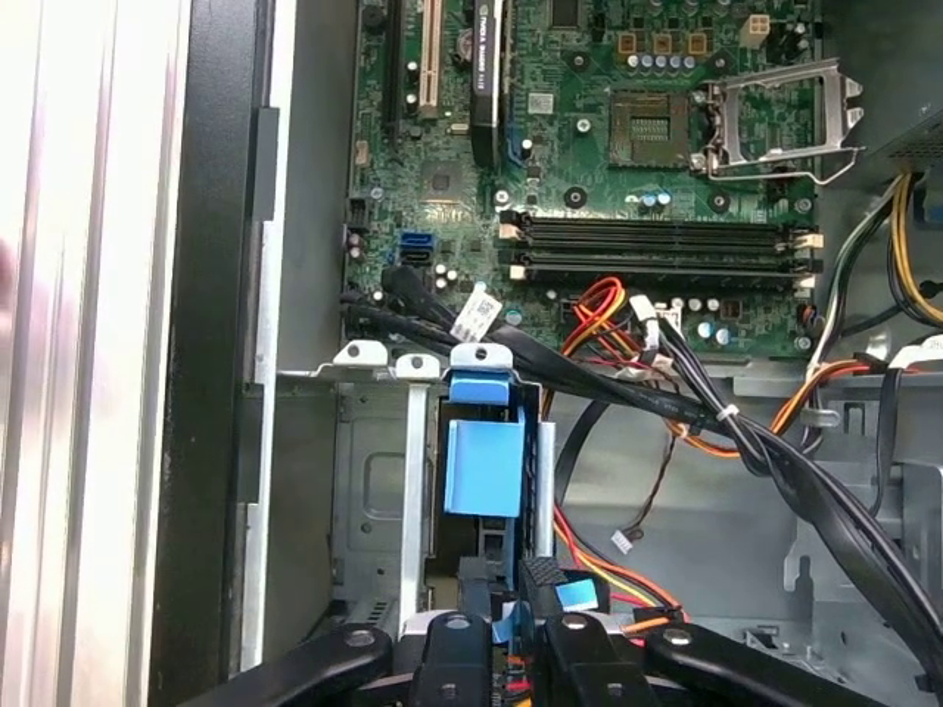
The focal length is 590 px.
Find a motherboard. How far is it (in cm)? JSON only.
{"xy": [532, 133], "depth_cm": 31.1}
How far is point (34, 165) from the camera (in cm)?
34.0
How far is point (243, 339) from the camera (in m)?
0.154
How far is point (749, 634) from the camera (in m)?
0.302
